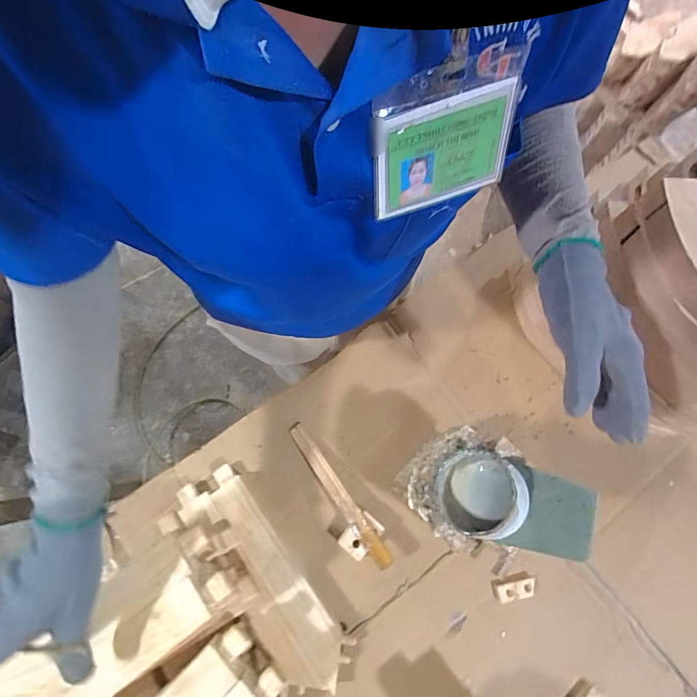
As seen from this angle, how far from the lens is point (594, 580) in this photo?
54.8 centimetres

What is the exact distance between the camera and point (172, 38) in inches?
6.96

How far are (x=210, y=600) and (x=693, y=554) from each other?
0.654 meters

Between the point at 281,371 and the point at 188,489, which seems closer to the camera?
the point at 188,489

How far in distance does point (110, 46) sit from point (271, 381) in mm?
1192

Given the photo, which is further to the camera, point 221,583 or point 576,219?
point 221,583

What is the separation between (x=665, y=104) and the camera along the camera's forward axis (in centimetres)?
105.4

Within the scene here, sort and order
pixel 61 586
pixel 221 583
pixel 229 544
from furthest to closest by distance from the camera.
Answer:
pixel 229 544, pixel 221 583, pixel 61 586

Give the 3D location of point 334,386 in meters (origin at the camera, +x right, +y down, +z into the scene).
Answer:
(-0.021, 0.057, 0.608)

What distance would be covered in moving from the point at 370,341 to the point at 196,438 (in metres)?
0.887

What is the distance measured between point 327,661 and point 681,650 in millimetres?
466

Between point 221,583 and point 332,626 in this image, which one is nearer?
point 221,583

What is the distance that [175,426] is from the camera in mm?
1280

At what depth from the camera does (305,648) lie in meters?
0.482

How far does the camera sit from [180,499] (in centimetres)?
54.4

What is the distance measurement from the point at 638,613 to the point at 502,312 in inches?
17.82

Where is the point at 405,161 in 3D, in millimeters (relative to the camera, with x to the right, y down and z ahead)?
(35, -116, 252)

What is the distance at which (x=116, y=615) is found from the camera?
15.05 inches

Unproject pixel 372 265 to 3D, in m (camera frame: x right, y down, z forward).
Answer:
(0.021, -0.073, 0.356)

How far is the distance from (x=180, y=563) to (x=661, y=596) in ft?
2.087

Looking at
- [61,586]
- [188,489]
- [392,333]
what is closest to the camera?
[61,586]

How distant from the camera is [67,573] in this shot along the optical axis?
1.055ft

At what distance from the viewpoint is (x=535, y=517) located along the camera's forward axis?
401 millimetres
